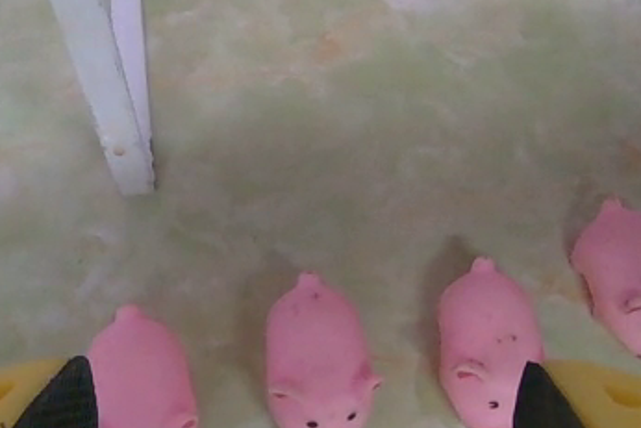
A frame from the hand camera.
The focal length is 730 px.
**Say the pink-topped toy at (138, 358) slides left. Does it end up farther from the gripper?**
Yep.

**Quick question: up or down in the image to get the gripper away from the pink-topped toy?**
Up.

